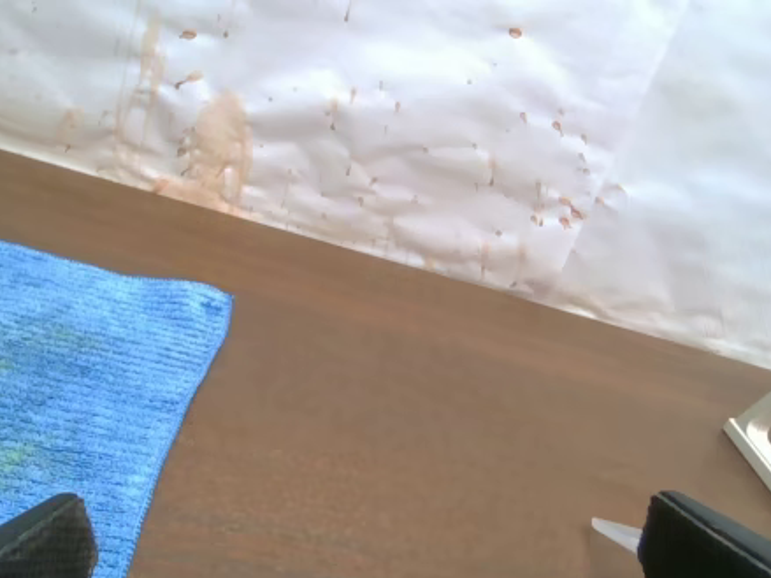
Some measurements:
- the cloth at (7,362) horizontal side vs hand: Left.
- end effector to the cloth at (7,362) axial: 20.2 cm.
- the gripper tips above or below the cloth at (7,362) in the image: Below.
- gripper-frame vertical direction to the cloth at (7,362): Down.
